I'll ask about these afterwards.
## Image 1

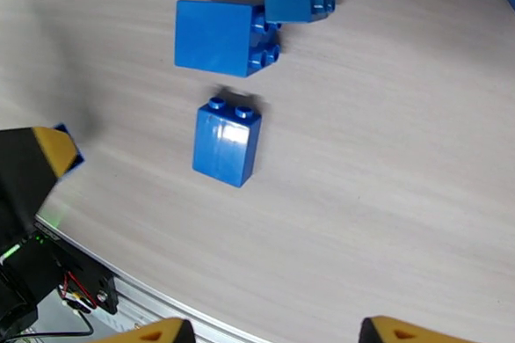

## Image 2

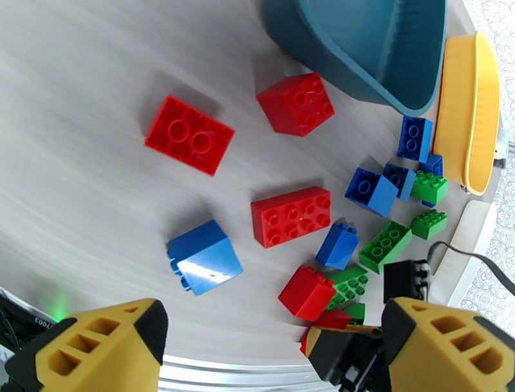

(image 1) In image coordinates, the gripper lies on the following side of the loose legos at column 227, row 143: right.
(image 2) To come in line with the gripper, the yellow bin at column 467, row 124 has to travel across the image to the left.
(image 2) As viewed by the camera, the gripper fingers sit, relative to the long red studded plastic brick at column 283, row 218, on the left.
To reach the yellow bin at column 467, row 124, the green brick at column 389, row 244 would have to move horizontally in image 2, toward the right.
